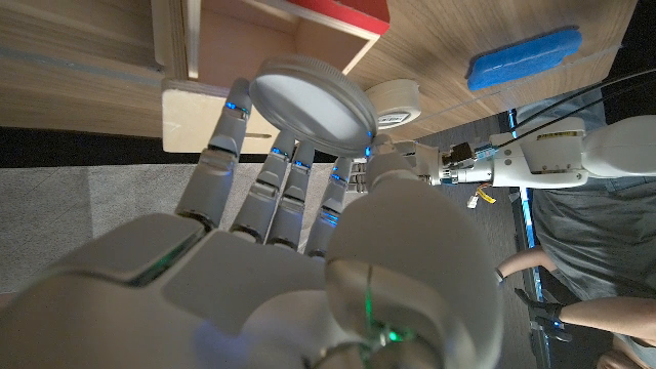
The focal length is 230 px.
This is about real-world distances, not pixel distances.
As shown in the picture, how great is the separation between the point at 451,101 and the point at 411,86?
20.8cm

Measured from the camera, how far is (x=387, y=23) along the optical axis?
0.144m

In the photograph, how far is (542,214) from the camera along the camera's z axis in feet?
3.335

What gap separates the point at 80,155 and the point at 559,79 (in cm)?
99.9

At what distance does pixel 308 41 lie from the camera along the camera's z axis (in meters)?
0.228

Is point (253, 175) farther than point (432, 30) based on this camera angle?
Yes

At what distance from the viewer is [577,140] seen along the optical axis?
0.334 meters

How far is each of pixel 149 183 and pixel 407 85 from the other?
0.532 m

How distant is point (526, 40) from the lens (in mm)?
353

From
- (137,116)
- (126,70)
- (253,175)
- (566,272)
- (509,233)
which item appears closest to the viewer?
(126,70)

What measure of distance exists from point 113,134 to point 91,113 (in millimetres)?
93

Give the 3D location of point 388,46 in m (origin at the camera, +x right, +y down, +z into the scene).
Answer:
(0.092, -0.187, 0.322)

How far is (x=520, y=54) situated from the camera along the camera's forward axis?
0.355m

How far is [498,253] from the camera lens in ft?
5.668

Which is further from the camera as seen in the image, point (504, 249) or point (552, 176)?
point (504, 249)

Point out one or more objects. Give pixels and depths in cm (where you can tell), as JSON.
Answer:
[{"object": "blue block", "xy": [523, 56], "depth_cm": 35.4}, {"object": "round silver jar lid", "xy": [312, 103]}]

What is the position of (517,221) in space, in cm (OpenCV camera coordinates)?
(144.1, 22.2, 169.4)

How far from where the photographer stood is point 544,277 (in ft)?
4.938
